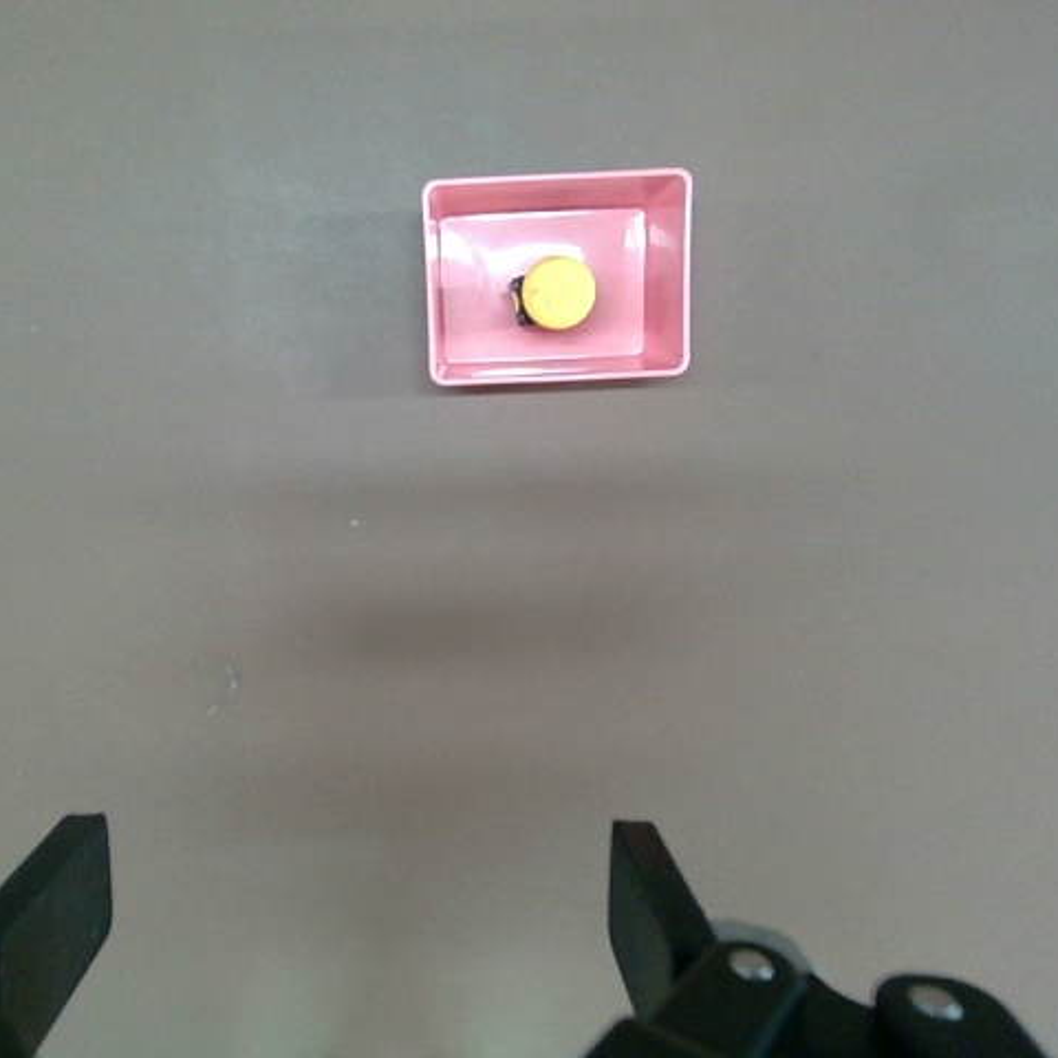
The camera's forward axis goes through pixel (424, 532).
### What would the coordinates of the yellow button be in the camera's reference frame (x right, y down, z forward), in centimetres?
(7.1, -12.9, 45.0)

